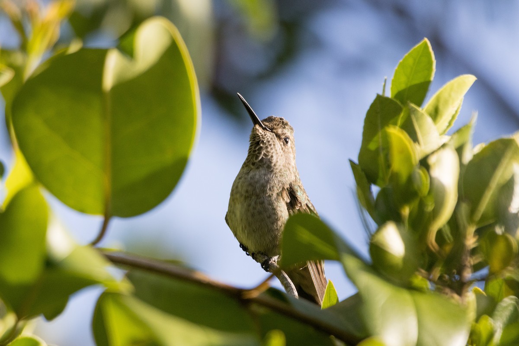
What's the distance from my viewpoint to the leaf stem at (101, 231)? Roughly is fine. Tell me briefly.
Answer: About 12 inches.
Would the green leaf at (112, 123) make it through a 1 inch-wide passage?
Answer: no
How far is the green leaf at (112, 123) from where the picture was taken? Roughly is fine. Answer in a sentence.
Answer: That's 12 inches.
